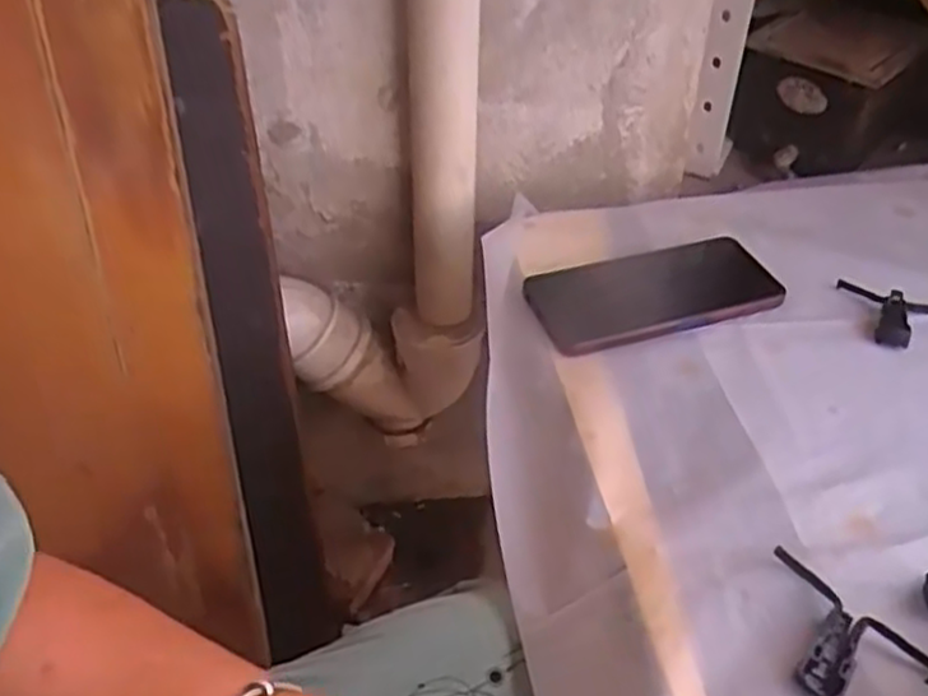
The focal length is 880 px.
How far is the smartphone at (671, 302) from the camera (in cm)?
58.8
